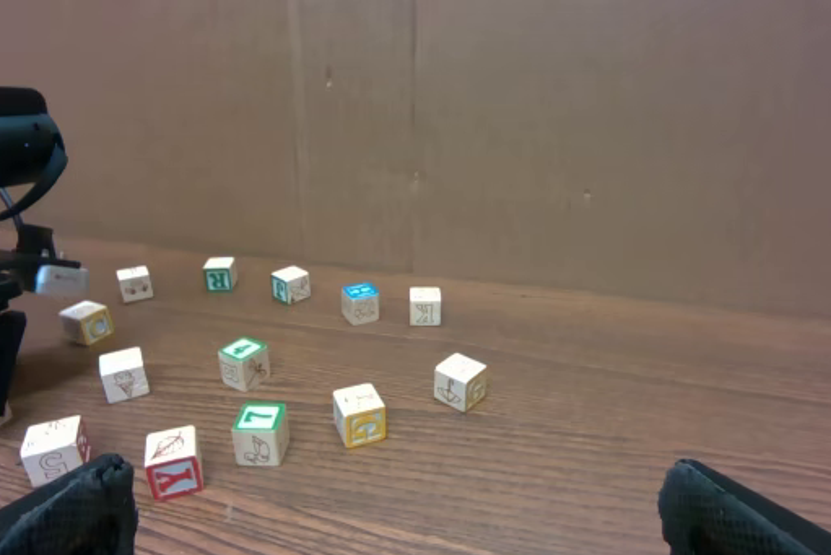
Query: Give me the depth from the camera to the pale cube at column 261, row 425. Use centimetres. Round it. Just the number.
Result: 34
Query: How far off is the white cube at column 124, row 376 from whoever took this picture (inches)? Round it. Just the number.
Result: 16
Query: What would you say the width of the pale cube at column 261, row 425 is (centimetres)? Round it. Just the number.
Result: 4
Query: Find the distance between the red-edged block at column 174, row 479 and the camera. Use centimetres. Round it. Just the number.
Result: 32
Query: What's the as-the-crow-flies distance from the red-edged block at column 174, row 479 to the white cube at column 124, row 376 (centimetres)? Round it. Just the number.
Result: 13
